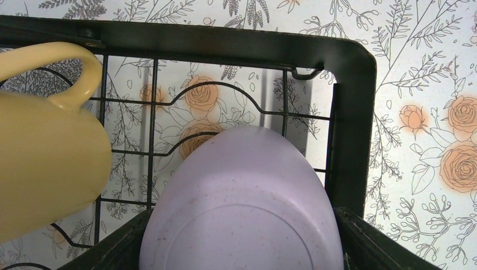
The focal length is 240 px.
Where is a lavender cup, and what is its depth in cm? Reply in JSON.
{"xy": [242, 214], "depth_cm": 6.7}
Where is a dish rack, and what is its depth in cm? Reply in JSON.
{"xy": [354, 112], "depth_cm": 13.5}
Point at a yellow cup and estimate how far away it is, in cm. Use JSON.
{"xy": [45, 163], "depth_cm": 11.6}
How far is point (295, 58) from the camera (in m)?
0.15
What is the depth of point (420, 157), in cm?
18.7
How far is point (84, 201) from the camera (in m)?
0.15
